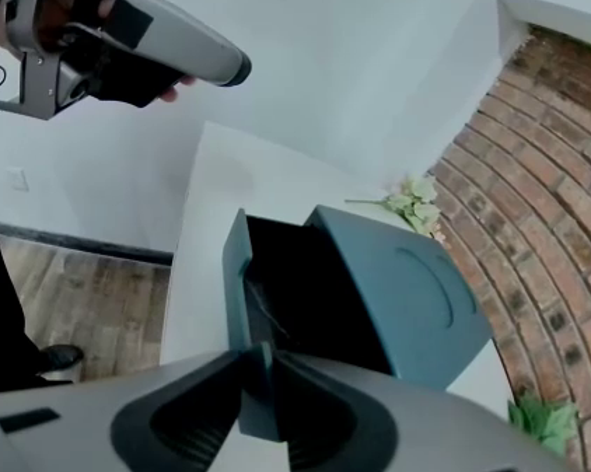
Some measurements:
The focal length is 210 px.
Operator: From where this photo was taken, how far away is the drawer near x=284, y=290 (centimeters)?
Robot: roughly 16.6 centimeters
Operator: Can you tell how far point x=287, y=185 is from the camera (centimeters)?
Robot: roughly 32.7 centimeters
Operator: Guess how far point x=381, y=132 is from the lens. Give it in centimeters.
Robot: roughly 51.1 centimeters
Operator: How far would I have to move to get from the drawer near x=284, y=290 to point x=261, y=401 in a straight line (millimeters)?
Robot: roughly 87 millimeters
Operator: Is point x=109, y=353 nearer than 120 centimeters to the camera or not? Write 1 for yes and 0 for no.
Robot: 1
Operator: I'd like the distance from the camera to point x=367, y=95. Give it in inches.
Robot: roughly 20.7 inches
